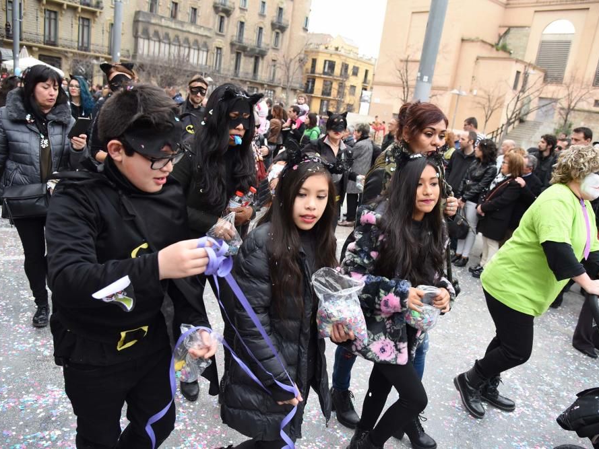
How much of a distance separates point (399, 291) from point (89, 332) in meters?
1.46

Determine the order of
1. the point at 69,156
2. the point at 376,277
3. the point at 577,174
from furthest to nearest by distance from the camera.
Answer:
1. the point at 69,156
2. the point at 577,174
3. the point at 376,277

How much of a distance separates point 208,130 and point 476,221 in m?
5.30

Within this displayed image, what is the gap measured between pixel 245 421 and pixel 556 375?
3.48 m

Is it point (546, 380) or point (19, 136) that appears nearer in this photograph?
point (19, 136)

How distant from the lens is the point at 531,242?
300 centimetres

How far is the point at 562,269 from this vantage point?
267 centimetres

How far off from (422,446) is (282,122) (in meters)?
7.26

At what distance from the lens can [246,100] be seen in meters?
3.01

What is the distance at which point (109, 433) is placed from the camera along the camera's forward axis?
1.80 metres

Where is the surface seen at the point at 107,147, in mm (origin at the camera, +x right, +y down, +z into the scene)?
(-727, -294, 1615)

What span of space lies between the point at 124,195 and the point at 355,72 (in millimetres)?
72997

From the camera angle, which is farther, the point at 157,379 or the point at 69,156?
the point at 69,156

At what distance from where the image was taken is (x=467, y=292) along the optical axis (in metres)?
5.79

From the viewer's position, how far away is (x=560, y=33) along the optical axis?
29.3m

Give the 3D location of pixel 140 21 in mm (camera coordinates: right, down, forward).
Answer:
(-15776, -20140, 42268)

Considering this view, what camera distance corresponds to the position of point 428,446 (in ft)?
9.22

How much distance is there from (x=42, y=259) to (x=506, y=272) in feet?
12.0

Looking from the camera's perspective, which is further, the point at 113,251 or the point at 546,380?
the point at 546,380

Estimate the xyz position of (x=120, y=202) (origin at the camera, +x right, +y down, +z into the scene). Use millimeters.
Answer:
(-696, -84, 1657)

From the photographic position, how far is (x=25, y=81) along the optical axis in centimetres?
322

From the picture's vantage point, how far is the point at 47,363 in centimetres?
320

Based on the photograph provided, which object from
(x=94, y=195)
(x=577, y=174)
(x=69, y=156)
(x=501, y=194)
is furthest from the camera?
(x=501, y=194)
